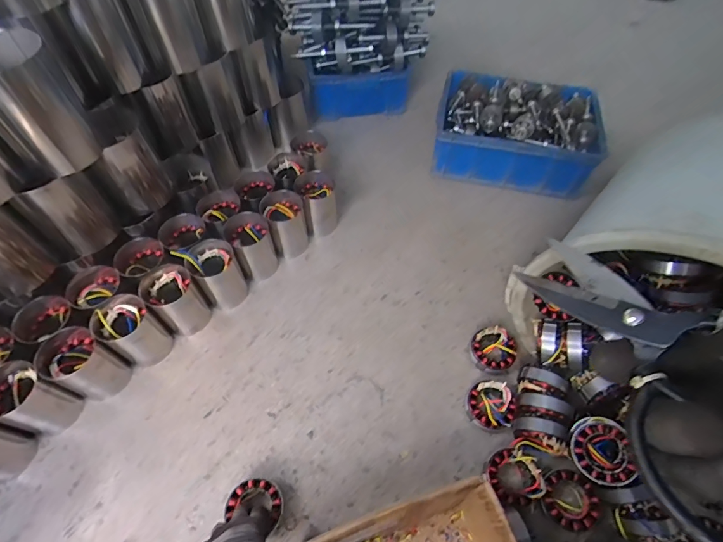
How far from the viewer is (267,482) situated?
2.020 ft

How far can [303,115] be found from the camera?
3.415ft

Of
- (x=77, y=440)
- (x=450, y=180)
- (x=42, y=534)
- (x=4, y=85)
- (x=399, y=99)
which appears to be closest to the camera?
(x=4, y=85)

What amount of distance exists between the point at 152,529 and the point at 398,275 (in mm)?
631

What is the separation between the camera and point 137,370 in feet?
2.44

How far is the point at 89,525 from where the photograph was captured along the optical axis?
0.61m

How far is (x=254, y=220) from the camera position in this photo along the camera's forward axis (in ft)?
2.63

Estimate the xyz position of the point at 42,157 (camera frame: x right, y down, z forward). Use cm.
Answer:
(-48.2, -17.2, 58.4)

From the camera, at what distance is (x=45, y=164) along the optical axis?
593 millimetres

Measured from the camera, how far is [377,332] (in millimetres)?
785

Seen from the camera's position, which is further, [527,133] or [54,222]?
[527,133]

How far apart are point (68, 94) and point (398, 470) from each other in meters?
0.78

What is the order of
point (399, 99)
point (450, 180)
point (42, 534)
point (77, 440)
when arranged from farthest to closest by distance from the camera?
1. point (399, 99)
2. point (450, 180)
3. point (77, 440)
4. point (42, 534)

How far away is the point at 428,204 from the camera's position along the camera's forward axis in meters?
0.98

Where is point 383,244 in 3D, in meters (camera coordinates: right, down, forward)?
(0.051, -0.063, 0.900)

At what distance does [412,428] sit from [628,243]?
44.9cm

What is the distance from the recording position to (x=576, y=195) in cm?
89.6

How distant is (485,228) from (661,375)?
759mm

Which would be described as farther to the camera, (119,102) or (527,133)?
(527,133)

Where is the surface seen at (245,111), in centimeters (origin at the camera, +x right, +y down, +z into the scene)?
(-27.8, -38.2, 92.8)

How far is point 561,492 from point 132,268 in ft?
2.85

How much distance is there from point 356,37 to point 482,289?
68.8 centimetres

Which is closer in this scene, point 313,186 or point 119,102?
point 119,102
